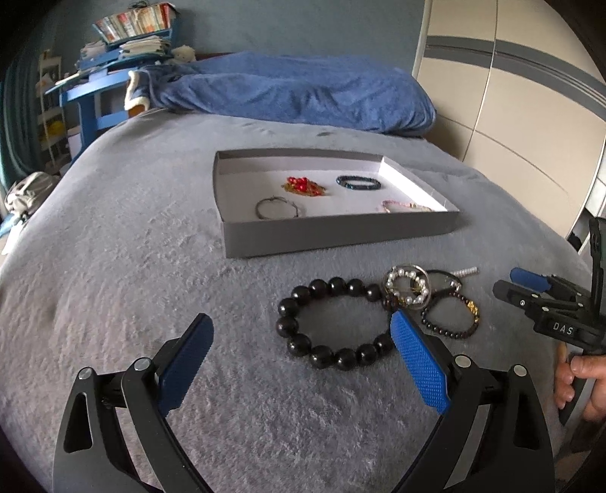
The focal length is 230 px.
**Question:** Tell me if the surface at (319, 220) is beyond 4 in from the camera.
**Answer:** yes

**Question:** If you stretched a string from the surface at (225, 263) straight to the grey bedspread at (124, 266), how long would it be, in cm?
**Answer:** roughly 9.4 cm

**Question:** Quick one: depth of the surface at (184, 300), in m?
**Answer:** roughly 0.149 m

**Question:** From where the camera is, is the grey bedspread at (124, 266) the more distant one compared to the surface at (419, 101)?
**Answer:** no

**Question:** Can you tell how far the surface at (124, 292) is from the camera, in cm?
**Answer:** roughly 14.0 cm

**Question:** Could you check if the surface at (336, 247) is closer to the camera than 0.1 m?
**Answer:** no

